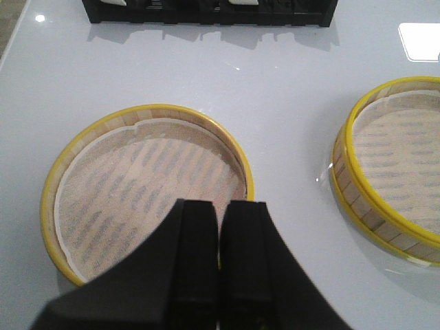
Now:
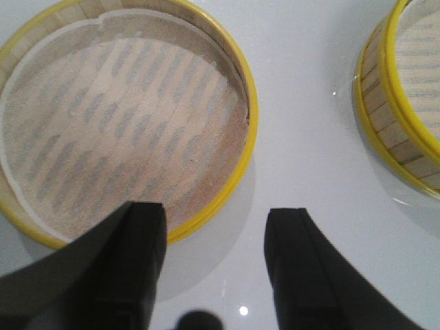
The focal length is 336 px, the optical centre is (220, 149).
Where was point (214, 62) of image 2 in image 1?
[219, 154]
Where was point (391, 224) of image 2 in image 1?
[371, 283]
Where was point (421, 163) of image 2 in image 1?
[385, 228]
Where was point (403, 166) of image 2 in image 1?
[374, 232]
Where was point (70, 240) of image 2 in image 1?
hidden
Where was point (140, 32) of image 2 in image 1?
[164, 134]
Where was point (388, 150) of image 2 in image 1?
[361, 219]
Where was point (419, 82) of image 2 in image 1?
[378, 166]
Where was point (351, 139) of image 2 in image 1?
[331, 212]
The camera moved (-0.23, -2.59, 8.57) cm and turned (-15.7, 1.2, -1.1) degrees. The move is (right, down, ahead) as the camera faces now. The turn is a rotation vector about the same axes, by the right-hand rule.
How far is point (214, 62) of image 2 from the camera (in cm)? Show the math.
Match in image 1: (219, 154)
Lens distortion: small
Without the rotation = (219, 154) rotated by (15.7, -1.2, 1.1) degrees = (213, 60)
Shift in y = 60 - 62 = -2 px, too small to triangulate
Depth by eye ≈ 31.7 cm
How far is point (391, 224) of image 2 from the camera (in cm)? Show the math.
Match in image 1: (371, 283)
Lens distortion: small
Without the rotation = (371, 283) rotated by (15.7, -1.2, 1.1) degrees = (351, 186)
Shift in x = 351 - 391 = -40 px
Pixels from centre = 351 - 220 = 131 px
Depth = (focal length * move right - pixels from centre * move ahead) / shift = (336 * (-0.23) - 131 * 8.57) / (-40) = (-77.28 - 1122.67) / (-40) = -1199.95 / (-40) = 30.0 cm
